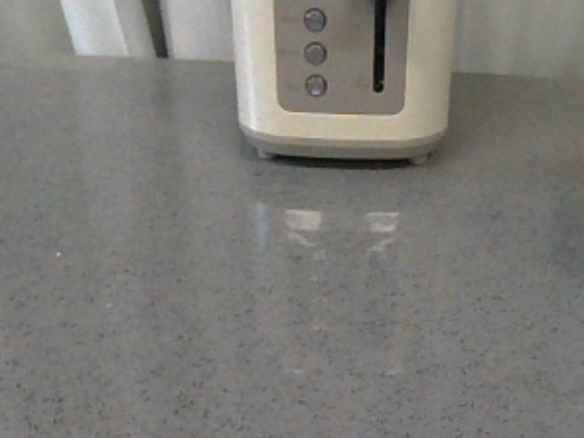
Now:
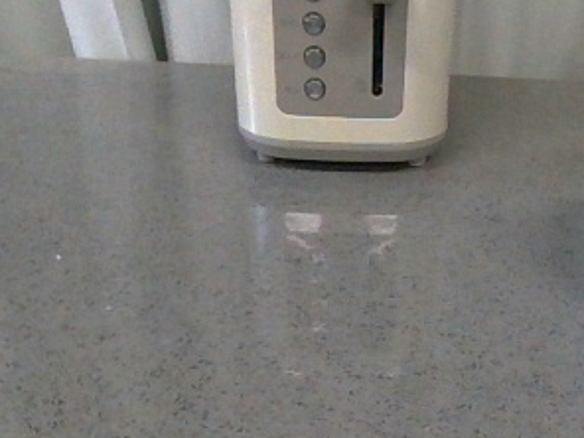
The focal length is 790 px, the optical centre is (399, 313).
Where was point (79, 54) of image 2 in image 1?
[79, 50]
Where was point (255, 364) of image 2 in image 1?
[256, 361]
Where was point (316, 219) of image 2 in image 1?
[317, 217]
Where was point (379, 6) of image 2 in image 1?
[381, 3]
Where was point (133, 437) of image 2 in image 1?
[134, 435]
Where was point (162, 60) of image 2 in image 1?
[162, 56]
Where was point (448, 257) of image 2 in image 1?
[450, 255]
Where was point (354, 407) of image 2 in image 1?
[355, 405]
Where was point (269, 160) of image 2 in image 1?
[270, 157]
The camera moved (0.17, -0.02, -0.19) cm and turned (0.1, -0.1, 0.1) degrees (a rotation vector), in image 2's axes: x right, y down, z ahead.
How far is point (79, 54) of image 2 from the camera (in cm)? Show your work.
In image 1: (79, 50)
Lens distortion: small
With the camera's turn undone = (79, 50) rotated by (-0.1, 0.1, -0.1) degrees = (80, 52)
Shift in y = 52 − 54 = -2 px, too small to triangulate
Estimated depth ≈ 80.3 cm
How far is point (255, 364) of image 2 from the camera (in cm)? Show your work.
In image 1: (256, 361)
Lens distortion: small
With the camera's turn undone = (256, 361) rotated by (-0.1, 0.1, -0.1) degrees = (257, 363)
Shift in x = 257 − 255 = 2 px, too small to triangulate
Estimated depth ≈ 36.9 cm
